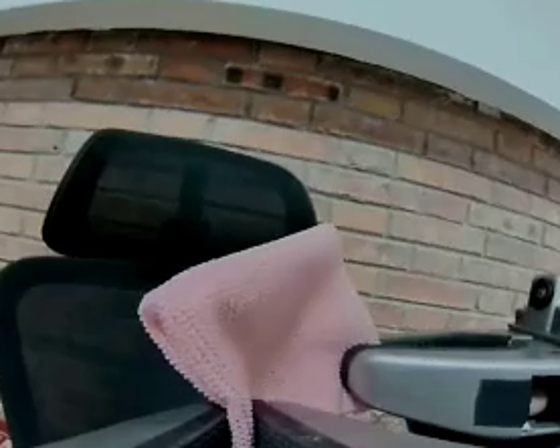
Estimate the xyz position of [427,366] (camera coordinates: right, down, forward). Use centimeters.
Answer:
(5.9, 5.4, 10.7)

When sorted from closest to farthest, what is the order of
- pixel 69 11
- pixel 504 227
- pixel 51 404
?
pixel 51 404 → pixel 69 11 → pixel 504 227

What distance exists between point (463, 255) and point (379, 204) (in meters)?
0.236

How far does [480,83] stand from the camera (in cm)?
55.1

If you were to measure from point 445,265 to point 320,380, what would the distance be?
2.022ft

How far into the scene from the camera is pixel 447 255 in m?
0.638

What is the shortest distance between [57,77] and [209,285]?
746mm

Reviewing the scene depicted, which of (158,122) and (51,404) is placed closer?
(51,404)

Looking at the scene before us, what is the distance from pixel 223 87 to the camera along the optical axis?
1.951ft

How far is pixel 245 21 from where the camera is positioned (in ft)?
1.651

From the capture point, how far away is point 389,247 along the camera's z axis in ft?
2.040

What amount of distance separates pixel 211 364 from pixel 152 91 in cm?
63.2

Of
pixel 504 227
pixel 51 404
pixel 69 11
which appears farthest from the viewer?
pixel 504 227

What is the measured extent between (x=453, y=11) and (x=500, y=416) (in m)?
0.681

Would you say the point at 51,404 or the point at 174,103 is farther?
the point at 174,103

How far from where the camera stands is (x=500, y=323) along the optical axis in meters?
0.652

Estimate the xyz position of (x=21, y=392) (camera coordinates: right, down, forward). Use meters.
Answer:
(-0.349, 0.228, 0.290)

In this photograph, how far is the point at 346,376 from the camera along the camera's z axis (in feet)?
0.422

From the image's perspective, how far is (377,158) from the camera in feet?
2.057

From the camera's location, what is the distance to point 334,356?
0.434 feet

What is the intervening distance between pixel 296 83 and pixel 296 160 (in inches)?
6.48

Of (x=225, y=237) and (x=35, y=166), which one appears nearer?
(x=225, y=237)

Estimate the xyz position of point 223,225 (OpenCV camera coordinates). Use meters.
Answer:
(-0.079, 0.001, 0.421)
